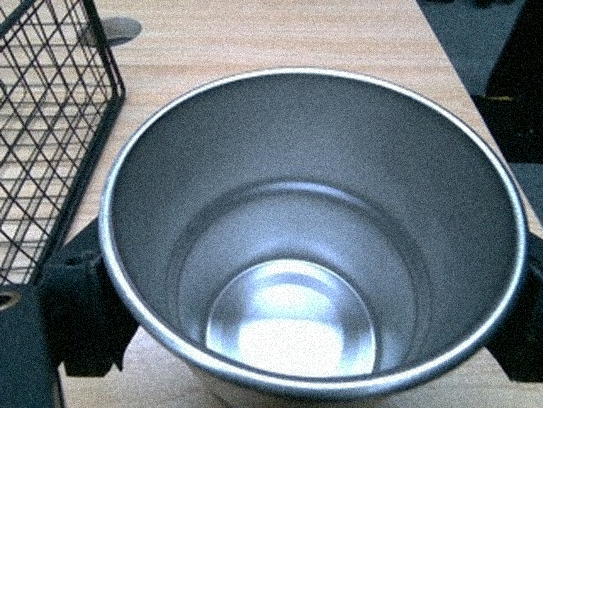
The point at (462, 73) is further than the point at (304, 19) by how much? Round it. around 107cm
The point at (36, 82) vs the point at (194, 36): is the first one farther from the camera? no
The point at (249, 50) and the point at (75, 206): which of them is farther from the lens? the point at (249, 50)
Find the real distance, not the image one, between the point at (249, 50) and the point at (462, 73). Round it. around 136cm
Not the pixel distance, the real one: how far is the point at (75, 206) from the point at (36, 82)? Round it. around 12cm
